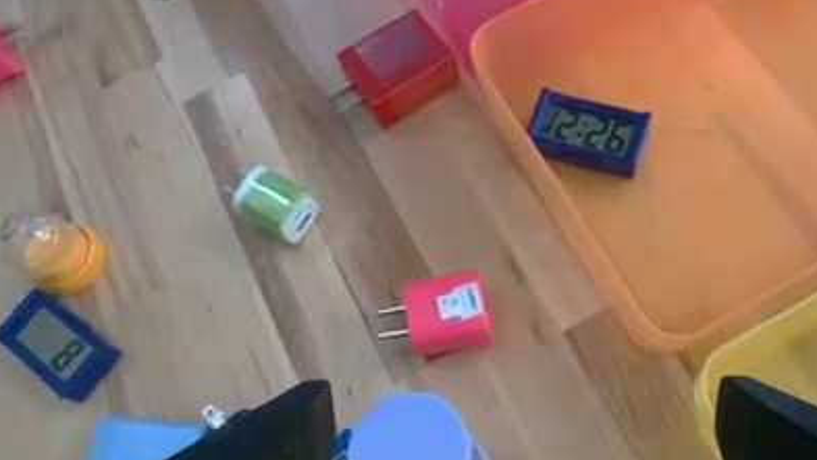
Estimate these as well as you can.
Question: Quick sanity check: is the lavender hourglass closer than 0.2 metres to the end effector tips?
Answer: Yes

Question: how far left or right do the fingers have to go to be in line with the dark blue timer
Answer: 0.051 metres right

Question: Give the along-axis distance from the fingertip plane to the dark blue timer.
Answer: 0.279 metres

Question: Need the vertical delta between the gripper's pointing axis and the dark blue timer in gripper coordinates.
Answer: 0.005 metres up

